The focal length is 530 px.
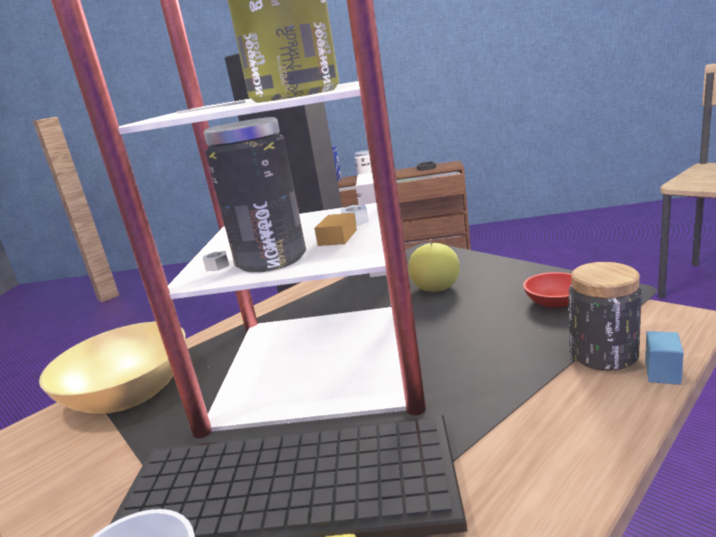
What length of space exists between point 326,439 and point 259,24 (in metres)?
0.381

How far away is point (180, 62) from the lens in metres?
0.657

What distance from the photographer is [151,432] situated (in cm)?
58.9

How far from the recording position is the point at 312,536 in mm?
407

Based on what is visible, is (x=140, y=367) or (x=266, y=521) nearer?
(x=266, y=521)

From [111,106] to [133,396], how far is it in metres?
0.327

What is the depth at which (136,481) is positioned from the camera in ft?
1.628

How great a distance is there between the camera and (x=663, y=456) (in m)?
0.473

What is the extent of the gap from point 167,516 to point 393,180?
31.0 cm

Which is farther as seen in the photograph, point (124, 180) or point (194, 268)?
point (194, 268)

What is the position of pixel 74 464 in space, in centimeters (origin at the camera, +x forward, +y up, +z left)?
(55.9, -20.9, 30.2)

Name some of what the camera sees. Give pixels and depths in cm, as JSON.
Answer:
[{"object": "nut", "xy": [216, 260], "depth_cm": 55.5}, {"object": "bowl", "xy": [549, 288], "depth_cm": 75.3}, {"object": "jar", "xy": [255, 194], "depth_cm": 49.8}]

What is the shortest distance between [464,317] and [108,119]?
0.496m

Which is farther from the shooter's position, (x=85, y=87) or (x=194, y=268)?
(x=194, y=268)

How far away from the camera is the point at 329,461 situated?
47.6cm

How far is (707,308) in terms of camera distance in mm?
2003

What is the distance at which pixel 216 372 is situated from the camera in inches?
27.23

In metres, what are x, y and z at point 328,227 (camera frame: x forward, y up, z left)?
(0.573, 0.044, 0.033)
